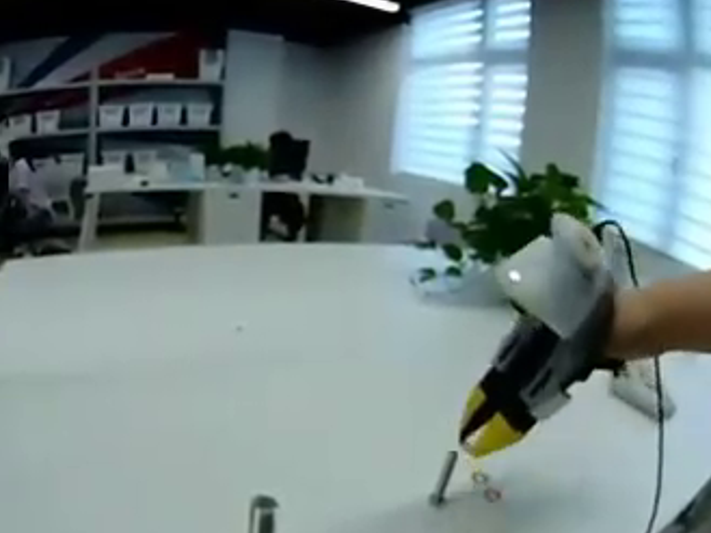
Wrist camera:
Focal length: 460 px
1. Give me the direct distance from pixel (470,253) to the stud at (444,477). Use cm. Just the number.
73.2
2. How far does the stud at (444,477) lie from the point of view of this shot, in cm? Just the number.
39.3
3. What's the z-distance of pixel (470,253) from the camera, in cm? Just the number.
106.4
